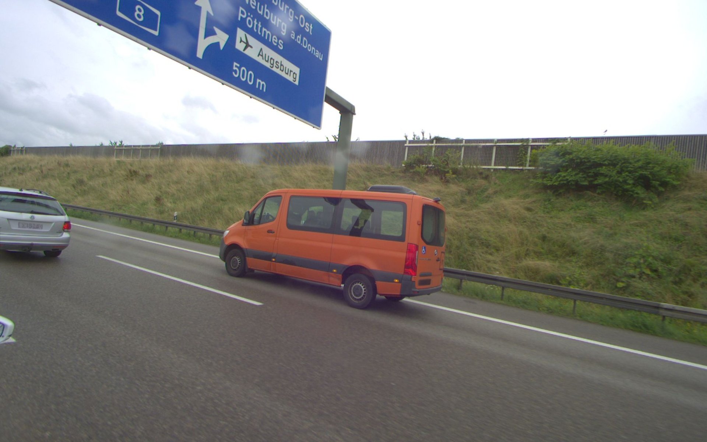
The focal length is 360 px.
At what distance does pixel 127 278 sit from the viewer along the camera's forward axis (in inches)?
286

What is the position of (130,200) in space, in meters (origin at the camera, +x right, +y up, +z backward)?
(-20.25, 2.66, -32.82)

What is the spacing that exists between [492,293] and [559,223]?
6.93 m

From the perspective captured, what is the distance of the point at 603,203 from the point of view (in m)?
17.1

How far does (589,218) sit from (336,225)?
13.2 meters

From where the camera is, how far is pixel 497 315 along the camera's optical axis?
28.5 feet

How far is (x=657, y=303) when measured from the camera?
11.6 metres

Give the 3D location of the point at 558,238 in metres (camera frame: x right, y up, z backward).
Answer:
(8.66, -0.31, -15.49)

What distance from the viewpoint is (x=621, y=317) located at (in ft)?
32.8

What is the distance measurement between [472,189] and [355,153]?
11157 millimetres

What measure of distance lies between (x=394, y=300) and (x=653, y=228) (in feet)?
46.7

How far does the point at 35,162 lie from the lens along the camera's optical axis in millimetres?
55694

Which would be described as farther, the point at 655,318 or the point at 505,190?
the point at 505,190

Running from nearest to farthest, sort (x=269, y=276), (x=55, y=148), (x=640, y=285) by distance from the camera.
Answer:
(x=269, y=276)
(x=640, y=285)
(x=55, y=148)

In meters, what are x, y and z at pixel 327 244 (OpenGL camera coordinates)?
(-0.58, -0.27, -7.77)

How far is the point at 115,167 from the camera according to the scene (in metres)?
42.9

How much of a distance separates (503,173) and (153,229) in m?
21.2

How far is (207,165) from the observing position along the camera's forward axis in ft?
118

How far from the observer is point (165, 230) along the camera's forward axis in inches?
841

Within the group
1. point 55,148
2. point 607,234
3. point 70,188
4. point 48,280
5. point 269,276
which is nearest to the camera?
point 48,280

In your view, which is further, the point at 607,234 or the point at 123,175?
the point at 123,175

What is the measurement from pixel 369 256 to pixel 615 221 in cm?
1356

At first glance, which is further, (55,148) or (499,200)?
(55,148)
